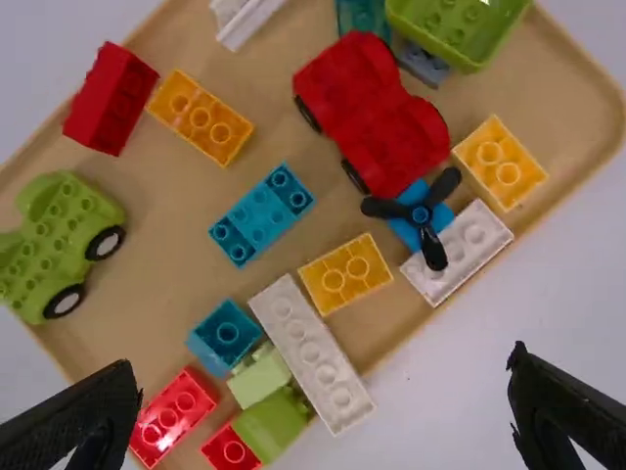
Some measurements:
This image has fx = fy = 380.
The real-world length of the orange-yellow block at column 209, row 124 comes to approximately 6.3 cm.
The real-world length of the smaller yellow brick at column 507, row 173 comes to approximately 4.7 cm.
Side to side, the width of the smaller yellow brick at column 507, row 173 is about 3.3 cm.
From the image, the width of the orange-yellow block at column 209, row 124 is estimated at 3.1 cm.
